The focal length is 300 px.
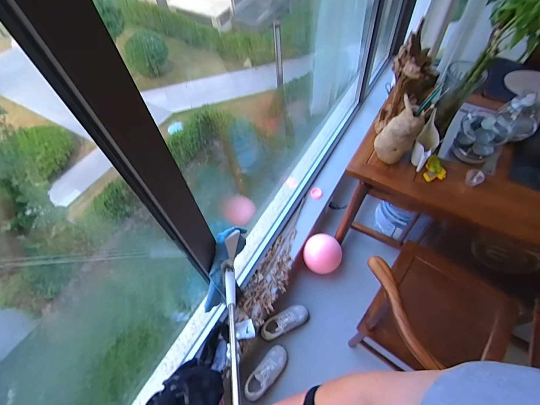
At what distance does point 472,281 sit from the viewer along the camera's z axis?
1.060 m

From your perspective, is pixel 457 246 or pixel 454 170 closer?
pixel 454 170

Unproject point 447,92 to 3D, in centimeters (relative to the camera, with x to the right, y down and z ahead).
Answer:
(57.3, -35.4, 93.9)

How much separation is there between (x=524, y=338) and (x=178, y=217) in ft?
4.820

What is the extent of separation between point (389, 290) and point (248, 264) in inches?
32.41

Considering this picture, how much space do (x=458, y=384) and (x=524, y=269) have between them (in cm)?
127.4

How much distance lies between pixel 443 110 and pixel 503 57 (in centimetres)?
98.8

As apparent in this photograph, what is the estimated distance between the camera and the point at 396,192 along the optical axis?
101.4 centimetres

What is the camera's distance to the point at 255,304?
133.3 centimetres

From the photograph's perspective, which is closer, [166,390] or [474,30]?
[166,390]

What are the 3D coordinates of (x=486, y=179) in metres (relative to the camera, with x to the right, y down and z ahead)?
(0.706, -0.074, 0.942)

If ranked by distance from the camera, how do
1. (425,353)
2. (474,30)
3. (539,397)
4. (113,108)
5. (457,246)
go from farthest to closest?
(474,30) > (457,246) > (425,353) > (113,108) > (539,397)

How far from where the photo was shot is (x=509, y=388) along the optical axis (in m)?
0.204

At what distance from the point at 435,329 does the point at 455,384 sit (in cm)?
110.3

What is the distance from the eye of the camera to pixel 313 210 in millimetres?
1630

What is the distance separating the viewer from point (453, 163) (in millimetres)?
1023

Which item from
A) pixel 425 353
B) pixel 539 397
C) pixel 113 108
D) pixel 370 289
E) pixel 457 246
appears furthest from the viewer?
pixel 370 289

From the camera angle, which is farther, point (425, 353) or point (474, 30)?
point (474, 30)

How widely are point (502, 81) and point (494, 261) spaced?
961mm

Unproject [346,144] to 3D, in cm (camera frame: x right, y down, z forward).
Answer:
(48.1, -36.5, 185.2)

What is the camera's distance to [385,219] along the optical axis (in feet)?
4.964

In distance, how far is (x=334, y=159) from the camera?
1.816 metres

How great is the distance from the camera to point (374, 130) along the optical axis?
1.137 metres
